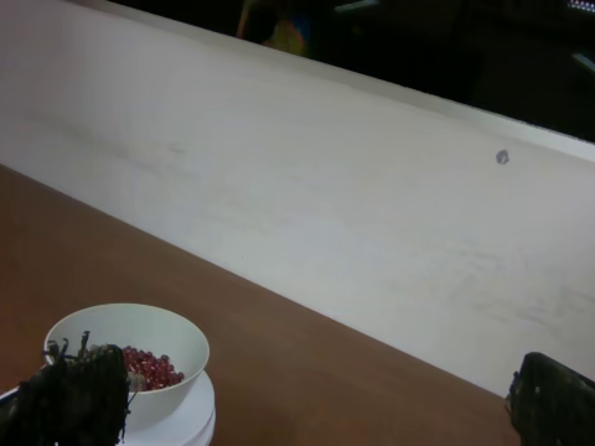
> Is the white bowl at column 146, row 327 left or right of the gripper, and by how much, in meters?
Close to 0.169 m to the left.
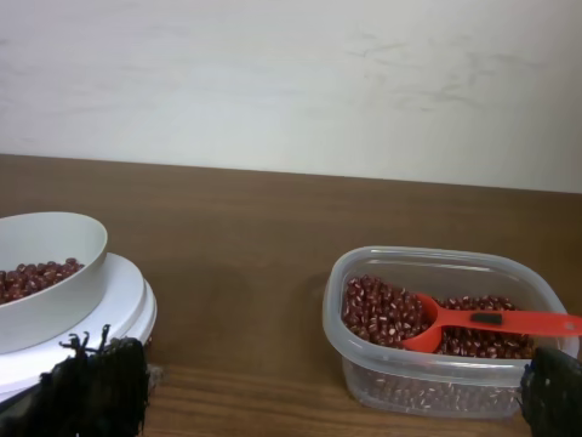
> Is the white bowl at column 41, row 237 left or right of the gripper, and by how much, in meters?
Close to 0.244 m to the left.
